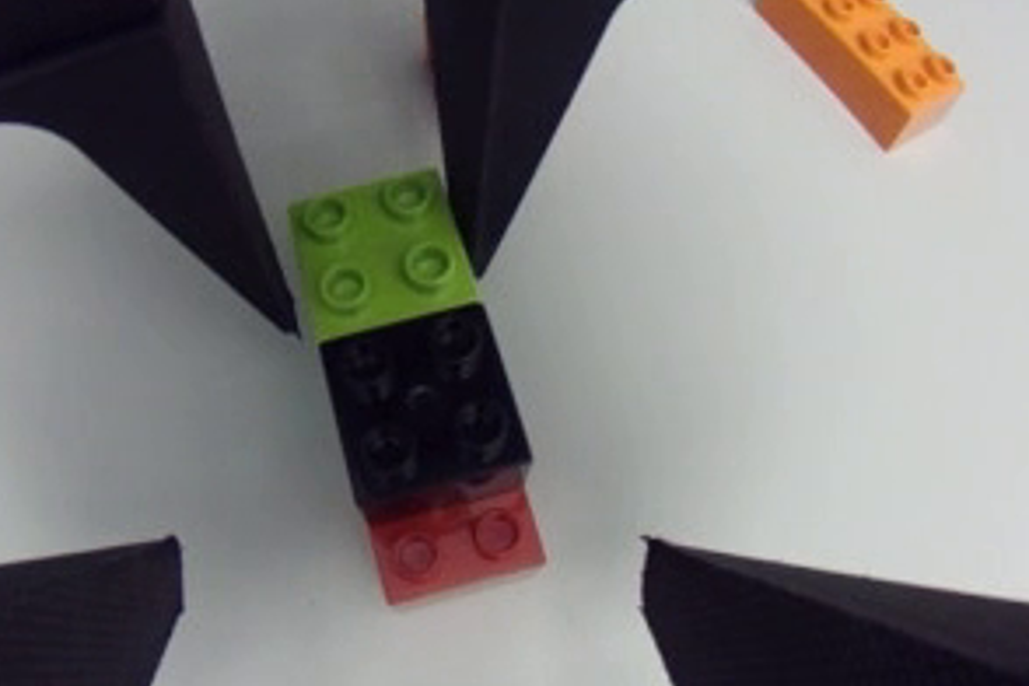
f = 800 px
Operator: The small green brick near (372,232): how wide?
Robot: 3.0 cm
